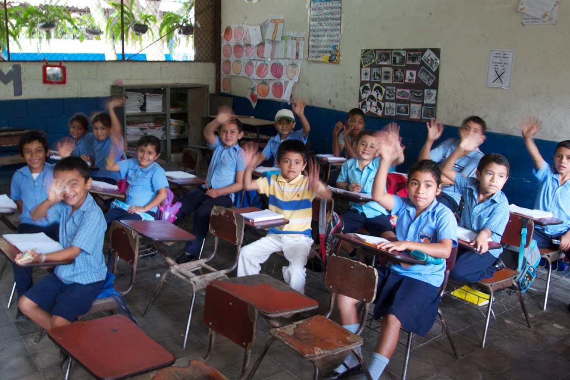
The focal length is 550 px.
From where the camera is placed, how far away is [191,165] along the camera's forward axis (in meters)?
5.46

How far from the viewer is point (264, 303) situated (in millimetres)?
2478

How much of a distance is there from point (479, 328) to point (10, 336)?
2878mm

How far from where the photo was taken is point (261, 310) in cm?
239

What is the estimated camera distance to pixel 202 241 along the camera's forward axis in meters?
4.41

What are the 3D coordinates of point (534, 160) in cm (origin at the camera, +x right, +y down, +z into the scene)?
(189, -23, 422)

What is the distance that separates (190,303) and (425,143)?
2.65m

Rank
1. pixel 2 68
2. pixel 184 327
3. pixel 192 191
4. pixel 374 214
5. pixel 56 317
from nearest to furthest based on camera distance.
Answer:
pixel 56 317, pixel 184 327, pixel 374 214, pixel 192 191, pixel 2 68

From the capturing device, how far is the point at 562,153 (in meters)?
3.94

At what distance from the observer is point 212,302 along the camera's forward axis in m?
2.38

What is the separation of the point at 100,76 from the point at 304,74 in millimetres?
2833

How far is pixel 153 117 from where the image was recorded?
8145 millimetres

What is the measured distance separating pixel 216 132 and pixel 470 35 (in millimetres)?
4036

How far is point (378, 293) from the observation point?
2.97m

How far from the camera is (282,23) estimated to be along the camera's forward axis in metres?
7.02

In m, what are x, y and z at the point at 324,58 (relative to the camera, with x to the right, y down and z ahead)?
(0.47, -1.55, 6.47)

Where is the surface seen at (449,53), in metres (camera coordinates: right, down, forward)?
(1.52, -1.26, 5.14)

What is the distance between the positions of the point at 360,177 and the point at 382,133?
0.55 meters

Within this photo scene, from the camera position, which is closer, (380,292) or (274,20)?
(380,292)

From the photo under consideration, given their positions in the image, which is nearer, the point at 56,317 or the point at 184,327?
the point at 56,317

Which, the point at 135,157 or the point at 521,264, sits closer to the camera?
the point at 521,264

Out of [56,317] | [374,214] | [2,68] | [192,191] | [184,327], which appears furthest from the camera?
[2,68]

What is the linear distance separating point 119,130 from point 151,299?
7.20ft
